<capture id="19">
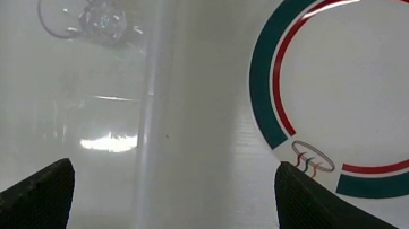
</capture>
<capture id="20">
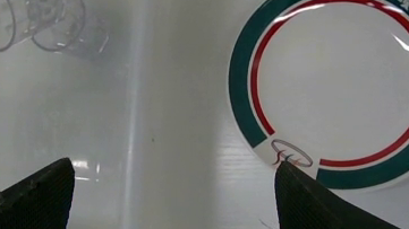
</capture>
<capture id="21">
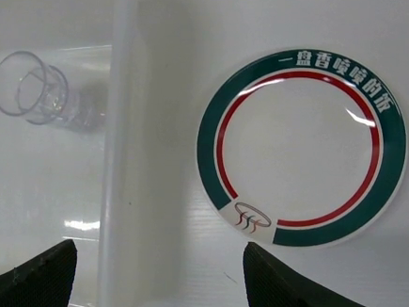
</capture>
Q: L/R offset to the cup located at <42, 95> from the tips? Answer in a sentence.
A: To be in line with the cup located at <42, 95>, the fingertips should slide 12.3 cm to the left.
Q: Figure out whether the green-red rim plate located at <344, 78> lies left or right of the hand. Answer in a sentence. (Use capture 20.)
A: To bring the tool in line with the green-red rim plate located at <344, 78>, nudge it right.
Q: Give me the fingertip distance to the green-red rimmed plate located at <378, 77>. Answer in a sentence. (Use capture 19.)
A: The distance separating the green-red rimmed plate located at <378, 77> from the fingertips is 28.5 cm.
